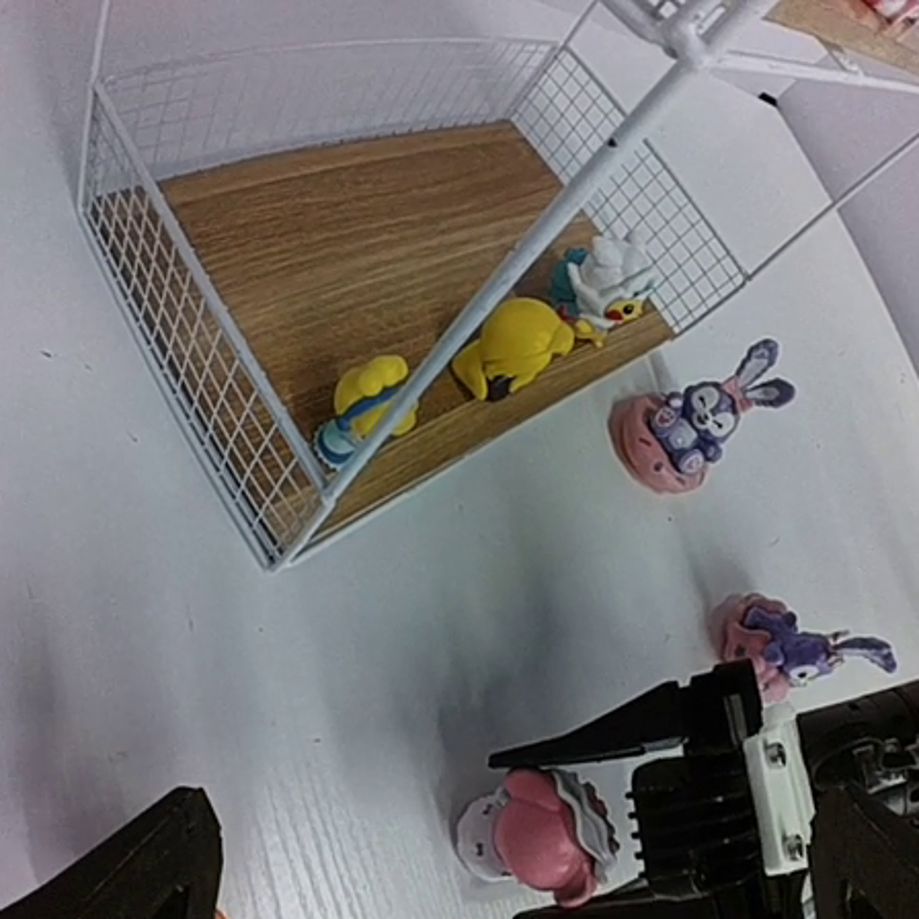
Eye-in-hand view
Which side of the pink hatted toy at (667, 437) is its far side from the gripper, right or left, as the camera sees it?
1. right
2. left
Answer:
1.
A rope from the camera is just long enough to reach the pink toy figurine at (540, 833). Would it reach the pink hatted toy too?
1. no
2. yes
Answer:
1.
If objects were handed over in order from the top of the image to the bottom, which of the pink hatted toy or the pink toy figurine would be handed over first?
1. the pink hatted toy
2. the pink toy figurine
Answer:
1.
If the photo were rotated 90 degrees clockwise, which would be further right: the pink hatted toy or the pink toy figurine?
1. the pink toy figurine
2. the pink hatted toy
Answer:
2.
